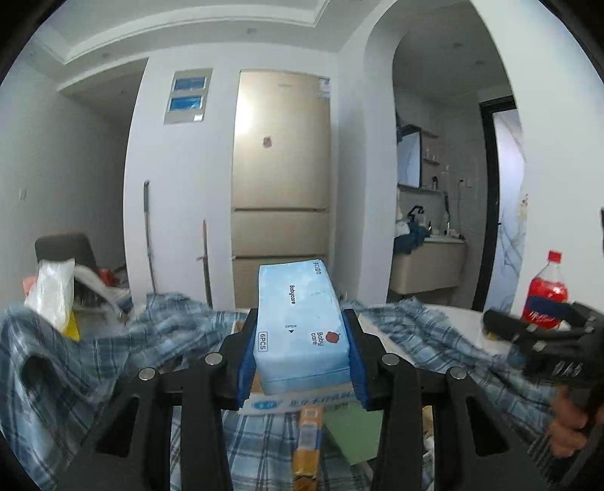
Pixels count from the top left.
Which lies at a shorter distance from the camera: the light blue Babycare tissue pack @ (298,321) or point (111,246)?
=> The light blue Babycare tissue pack @ (298,321).
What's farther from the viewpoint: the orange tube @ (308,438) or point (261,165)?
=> Point (261,165).
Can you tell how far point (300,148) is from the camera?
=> About 44.5 inches.
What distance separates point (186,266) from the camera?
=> About 62.4 inches.
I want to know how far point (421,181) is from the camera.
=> About 74.3 inches.
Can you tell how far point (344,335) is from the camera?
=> About 3.8 inches.
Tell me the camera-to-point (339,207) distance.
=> About 68.4 inches.
